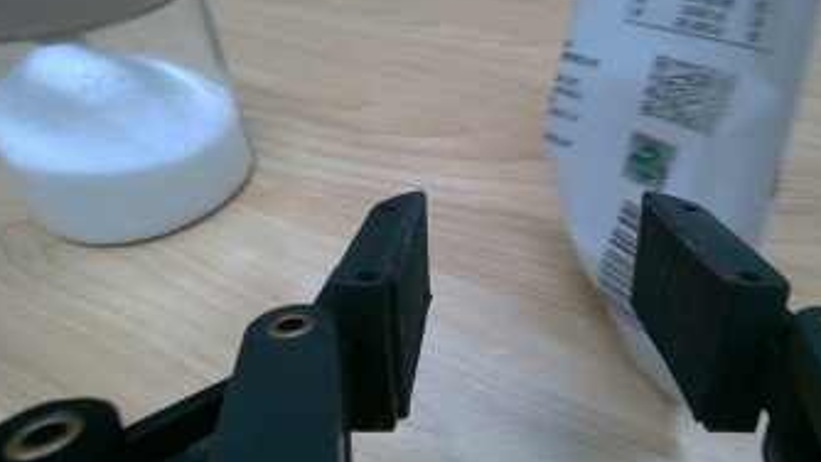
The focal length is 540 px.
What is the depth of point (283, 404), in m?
0.056
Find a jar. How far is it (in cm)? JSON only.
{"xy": [104, 111], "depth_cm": 15.3}
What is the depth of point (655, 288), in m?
0.095
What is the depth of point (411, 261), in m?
0.089
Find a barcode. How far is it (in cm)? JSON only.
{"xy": [689, 87], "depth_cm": 12.4}
